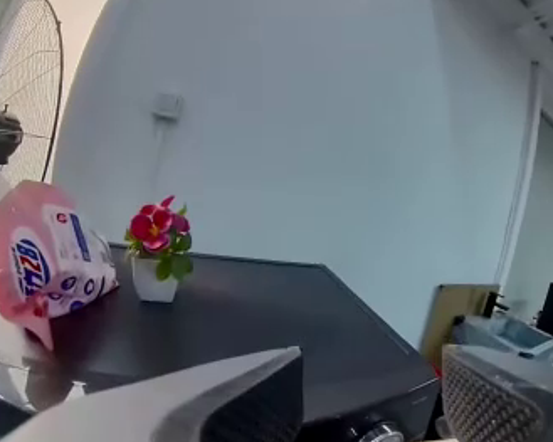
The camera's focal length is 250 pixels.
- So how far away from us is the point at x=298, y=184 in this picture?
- 96.3 centimeters, roughly.
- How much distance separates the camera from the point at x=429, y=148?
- Around 102.0 centimeters.
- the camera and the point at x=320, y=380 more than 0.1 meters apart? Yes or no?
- Yes.
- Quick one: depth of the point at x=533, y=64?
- The point at x=533, y=64 sits about 104.8 centimeters away.
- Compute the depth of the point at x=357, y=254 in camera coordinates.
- 104.7 centimeters.
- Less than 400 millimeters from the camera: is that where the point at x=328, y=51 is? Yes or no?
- No.
